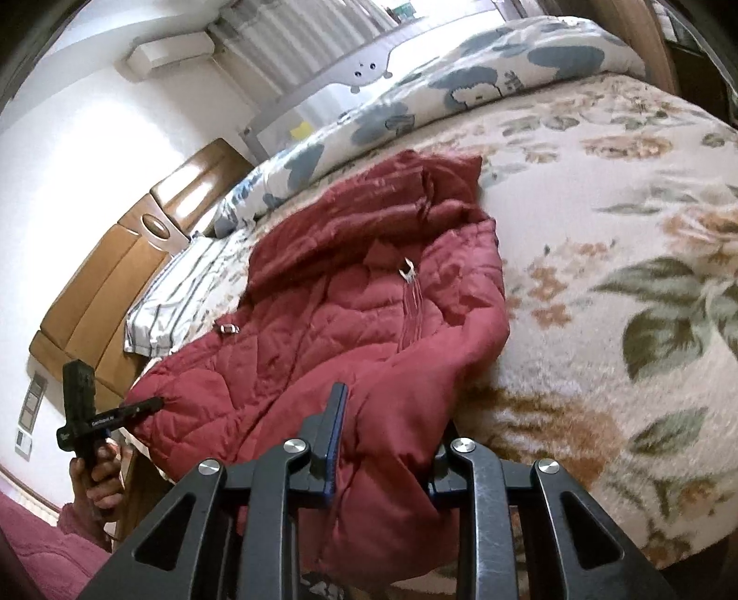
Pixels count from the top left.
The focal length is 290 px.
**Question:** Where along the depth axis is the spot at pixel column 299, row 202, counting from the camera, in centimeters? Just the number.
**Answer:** 100.7

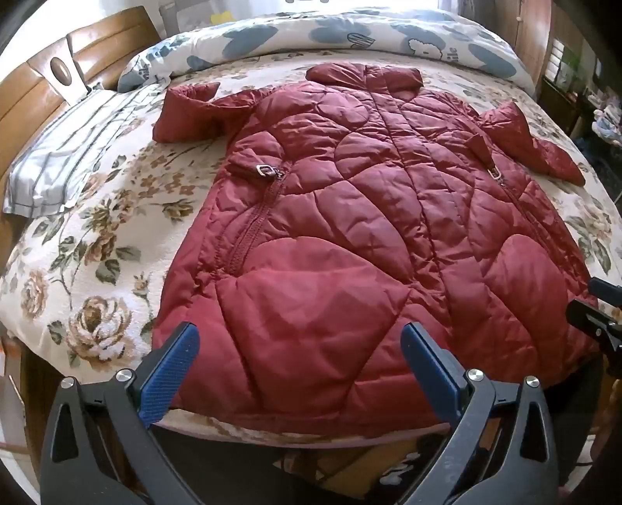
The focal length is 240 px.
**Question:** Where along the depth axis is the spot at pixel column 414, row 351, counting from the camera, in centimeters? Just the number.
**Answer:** 9.0

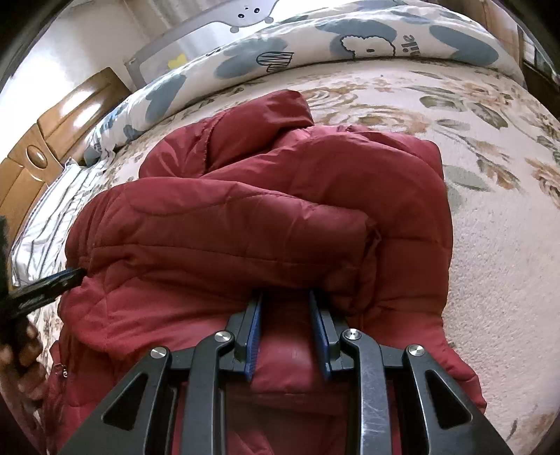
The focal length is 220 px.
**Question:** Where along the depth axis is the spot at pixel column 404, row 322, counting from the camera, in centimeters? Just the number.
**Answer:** 8.5

